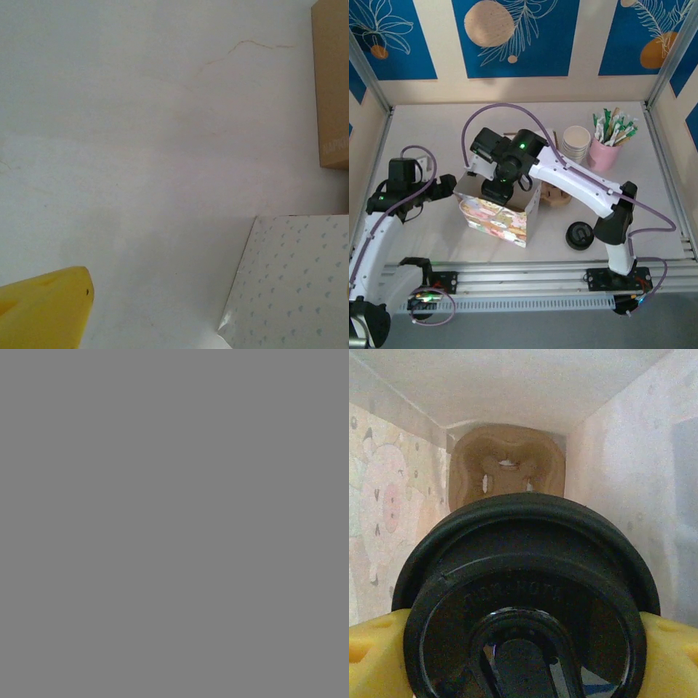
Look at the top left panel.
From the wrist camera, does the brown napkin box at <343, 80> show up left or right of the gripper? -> right
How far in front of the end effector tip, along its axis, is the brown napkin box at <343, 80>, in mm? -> approximately 238 millimeters
